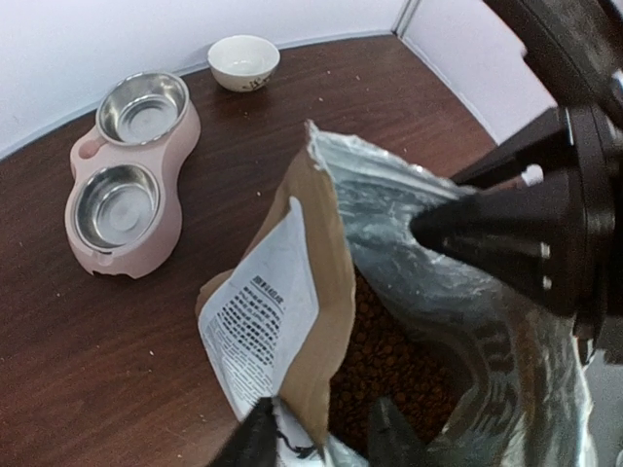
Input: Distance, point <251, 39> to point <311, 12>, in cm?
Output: about 17.4 centimeters
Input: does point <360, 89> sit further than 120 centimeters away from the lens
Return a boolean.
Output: false
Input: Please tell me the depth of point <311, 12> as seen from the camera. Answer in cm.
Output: about 55.8 centimeters
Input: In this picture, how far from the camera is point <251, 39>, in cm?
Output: about 48.5 centimeters
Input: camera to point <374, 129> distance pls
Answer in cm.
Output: about 54.0 centimeters
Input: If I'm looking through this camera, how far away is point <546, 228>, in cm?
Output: about 8.6 centimeters
